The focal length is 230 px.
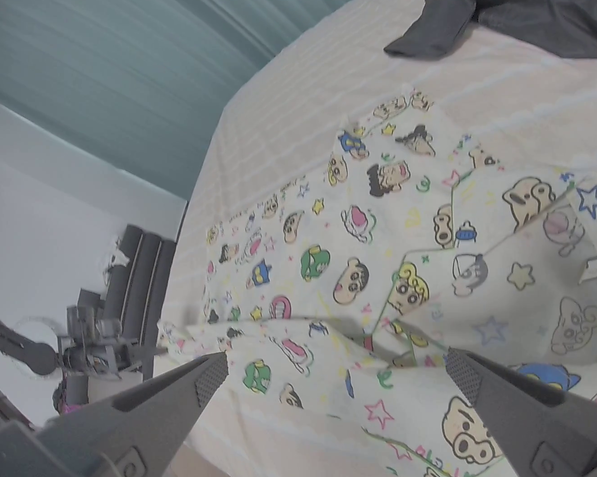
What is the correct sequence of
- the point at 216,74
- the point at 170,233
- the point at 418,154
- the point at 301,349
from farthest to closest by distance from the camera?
the point at 170,233 > the point at 216,74 > the point at 301,349 > the point at 418,154

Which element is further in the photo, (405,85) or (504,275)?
(405,85)

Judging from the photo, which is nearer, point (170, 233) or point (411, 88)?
point (411, 88)

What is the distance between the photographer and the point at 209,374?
8.0cm

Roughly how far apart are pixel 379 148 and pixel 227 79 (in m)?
1.454

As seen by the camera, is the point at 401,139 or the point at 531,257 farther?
the point at 401,139

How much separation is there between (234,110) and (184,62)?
0.677 m

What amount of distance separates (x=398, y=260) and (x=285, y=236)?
188mm

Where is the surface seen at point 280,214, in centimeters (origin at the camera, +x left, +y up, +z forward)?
(3.1, 4.0, 39.1)

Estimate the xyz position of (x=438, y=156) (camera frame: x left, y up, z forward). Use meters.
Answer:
(-0.151, 0.090, 0.217)

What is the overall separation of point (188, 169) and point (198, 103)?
0.708 m

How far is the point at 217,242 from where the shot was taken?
0.517 meters

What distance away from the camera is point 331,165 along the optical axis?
0.314m

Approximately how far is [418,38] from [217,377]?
48.1 centimetres

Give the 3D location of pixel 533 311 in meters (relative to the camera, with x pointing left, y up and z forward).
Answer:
(-0.171, -0.055, 0.116)

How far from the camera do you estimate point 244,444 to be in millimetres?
268

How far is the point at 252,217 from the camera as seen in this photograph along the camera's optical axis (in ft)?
1.496

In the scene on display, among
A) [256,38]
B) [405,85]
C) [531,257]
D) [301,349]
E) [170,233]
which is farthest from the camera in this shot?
[170,233]

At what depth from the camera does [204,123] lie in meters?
1.596

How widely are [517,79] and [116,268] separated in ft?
7.589

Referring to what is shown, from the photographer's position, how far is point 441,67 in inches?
10.17

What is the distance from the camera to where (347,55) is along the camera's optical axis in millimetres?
471

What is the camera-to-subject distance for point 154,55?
109.5cm
